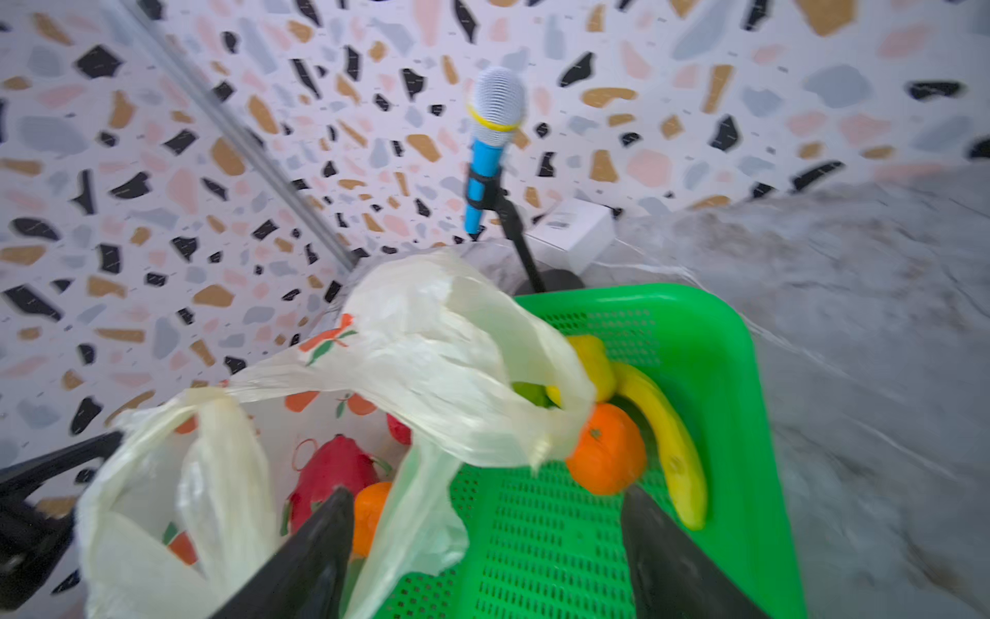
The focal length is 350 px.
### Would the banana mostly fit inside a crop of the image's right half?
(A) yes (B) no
A

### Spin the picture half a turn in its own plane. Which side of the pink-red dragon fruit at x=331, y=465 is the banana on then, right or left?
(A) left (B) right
A

